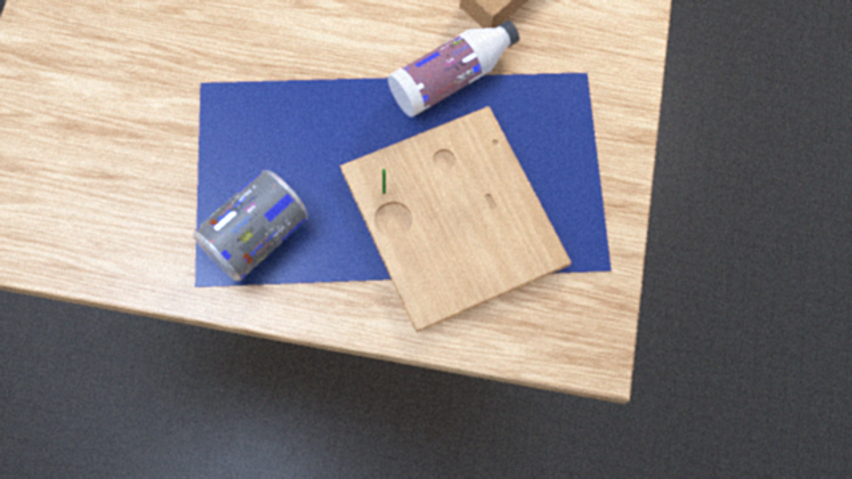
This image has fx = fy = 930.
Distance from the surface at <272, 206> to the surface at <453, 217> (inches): 8 inches
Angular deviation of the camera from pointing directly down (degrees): 19 degrees
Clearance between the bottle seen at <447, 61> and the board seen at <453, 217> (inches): 1 inch
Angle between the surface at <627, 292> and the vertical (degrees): 90 degrees
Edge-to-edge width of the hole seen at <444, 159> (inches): 1 inch
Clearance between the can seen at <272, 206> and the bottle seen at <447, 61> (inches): 7 inches
